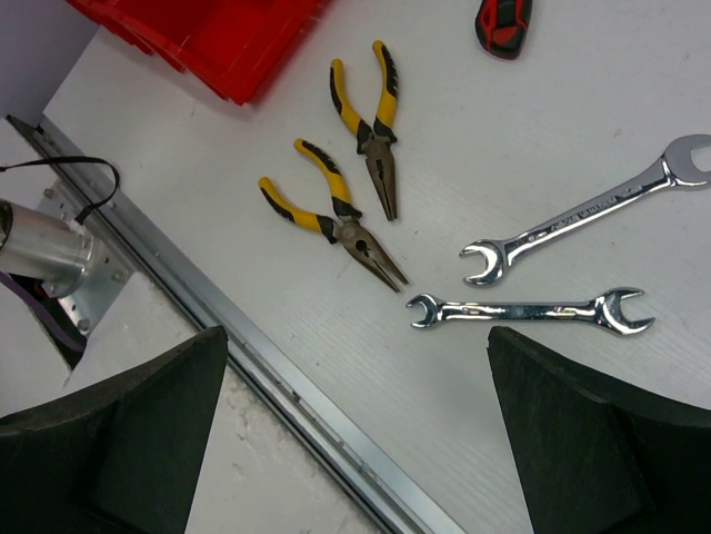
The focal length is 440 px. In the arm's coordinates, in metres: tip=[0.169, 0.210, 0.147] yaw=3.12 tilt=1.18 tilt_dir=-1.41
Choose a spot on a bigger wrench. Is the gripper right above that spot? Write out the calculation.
Bigger wrench: at (674, 171)
Where the gripper would land: (454, 371)
Error right in the picture ≈ 0.146 m
Error up in the picture ≈ 0.114 m
Picture right, in the arm's axes = (cos(yaw), sin(yaw)) = (cos(3.12), sin(3.12)) = (-1.000, 0.022)
Picture up, in the arm's axes = (-sin(yaw), cos(yaw)) = (-0.022, -1.000)
Move = error right × picture right + error up × picture up = 0.146 × (-1.000, 0.022) + 0.114 × (-0.022, -1.000) = (-0.149, -0.111) m
Target = tip + move = (0.169, 0.210) + (-0.149, -0.111) = (0.020, 0.099) m
Distance to move = √((-0.149)² + (-0.111)²) = 0.186 m
Lined up (within 0.02 m)? 0.186 ≥ 0.02, so no
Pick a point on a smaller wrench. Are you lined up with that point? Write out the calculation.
Smaller wrench: at (601, 312)
Where the gripper would land: (454, 371)
Error right in the picture ≈ 0.092 m
Error up in the picture ≈ 0.031 m
Picture right, in the arm's axes = (cos(yaw), sin(yaw)) = (cos(3.12), sin(3.12)) = (-1.000, 0.022)
Picture up, in the arm's axes = (-sin(yaw), cos(yaw)) = (-0.022, -1.000)
Move = error right × picture right + error up × picture up = 0.092 × (-1.000, 0.022) + 0.031 × (-0.022, -1.000) = (-0.093, -0.029) m
Target = tip + move = (0.169, 0.210) + (-0.093, -0.029) = (0.076, 0.181) m
Distance to move = √((-0.093)² + (-0.029)²) = 0.097 m
Lined up (within 0.02 m)? 0.097 ≥ 0.02, so no
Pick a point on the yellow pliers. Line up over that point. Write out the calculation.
Yellow pliers: at (359, 241)
Where the gripper would land: (454, 371)
Error right in the picture ≈ -0.063 m
Error up in the picture ≈ 0.099 m
Picture right, in the arm's axes = (cos(yaw), sin(yaw)) = (cos(3.12), sin(3.12)) = (-1.000, 0.022)
Picture up, in the arm's axes = (-sin(yaw), cos(yaw)) = (-0.022, -1.000)
Move = error right × picture right + error up × picture up = -0.063 × (-1.000, 0.022) + 0.099 × (-0.022, -1.000) = (0.061, -0.100) m
Target = tip + move = (0.169, 0.210) + (0.061, -0.100) = (0.230, 0.110) m
Distance to move = √(0.061² + (-0.100)²) = 0.117 m
Already lined up (within 0.02 m)? 0.117 ≥ 0.02, so no
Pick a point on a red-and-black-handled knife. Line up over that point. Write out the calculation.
Red-and-black-handled knife: at (502, 21)
Where the gripper would land: (454, 371)
Error right in the picture ≈ 0.060 m
Error up in the picture ≈ 0.249 m
Picture right, in the arm's axes = (cos(yaw), sin(yaw)) = (cos(3.12), sin(3.12)) = (-1.000, 0.022)
Picture up, in the arm's axes = (-sin(yaw), cos(yaw)) = (-0.022, -1.000)
Move = error right × picture right + error up × picture up = 0.060 × (-1.000, 0.022) + 0.249 × (-0.022, -1.000) = (-0.065, -0.248) m
Target = tip + move = (0.169, 0.210) + (-0.065, -0.248) = (0.104, -0.038) m
Distance to move = √((-0.065)² + (-0.248)²) = 0.256 m
Already lined up (within 0.02 m)? 0.256 ≥ 0.02, so no
